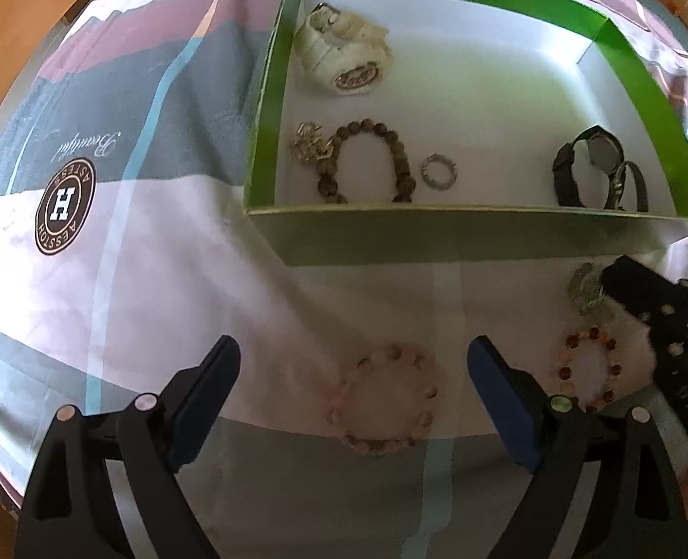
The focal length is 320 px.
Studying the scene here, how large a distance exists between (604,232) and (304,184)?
15.9cm

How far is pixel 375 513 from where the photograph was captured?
0.135 m

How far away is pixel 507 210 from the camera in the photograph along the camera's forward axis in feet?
0.295

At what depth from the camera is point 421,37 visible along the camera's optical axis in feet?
0.635

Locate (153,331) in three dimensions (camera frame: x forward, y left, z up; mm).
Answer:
(154, 107, -31)

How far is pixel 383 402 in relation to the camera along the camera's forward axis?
0.148 meters

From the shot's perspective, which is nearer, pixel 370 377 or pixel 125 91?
pixel 370 377

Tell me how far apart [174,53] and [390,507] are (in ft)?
1.207

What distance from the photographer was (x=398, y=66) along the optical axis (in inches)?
7.33

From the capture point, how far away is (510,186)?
169 millimetres

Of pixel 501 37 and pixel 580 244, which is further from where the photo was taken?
pixel 501 37

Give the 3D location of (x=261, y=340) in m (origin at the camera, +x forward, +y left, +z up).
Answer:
(0.154, 0.041, -0.031)

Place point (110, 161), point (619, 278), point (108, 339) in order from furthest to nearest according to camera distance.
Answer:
point (110, 161) → point (108, 339) → point (619, 278)

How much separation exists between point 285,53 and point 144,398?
16.4cm

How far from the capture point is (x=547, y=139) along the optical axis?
176 millimetres

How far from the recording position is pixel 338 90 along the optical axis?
0.170 m

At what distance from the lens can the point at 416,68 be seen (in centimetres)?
18.6

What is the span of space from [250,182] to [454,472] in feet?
0.548

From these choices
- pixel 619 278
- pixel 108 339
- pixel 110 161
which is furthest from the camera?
pixel 110 161

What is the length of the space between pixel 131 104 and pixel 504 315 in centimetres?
30.9

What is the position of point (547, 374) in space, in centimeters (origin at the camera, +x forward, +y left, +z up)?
(14.8, -11.5, -5.7)

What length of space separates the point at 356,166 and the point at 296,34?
91mm

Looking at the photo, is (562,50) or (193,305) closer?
(193,305)
